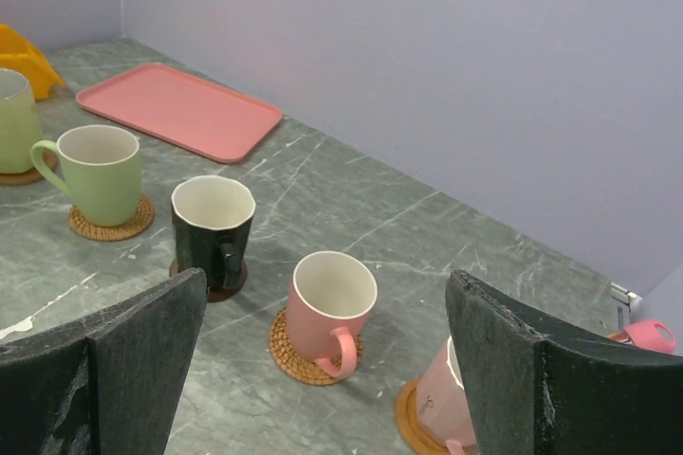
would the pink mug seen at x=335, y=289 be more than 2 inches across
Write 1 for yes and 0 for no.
1

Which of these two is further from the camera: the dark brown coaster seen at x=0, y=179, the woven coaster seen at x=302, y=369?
the dark brown coaster

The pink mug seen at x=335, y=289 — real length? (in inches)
~4.5 inches

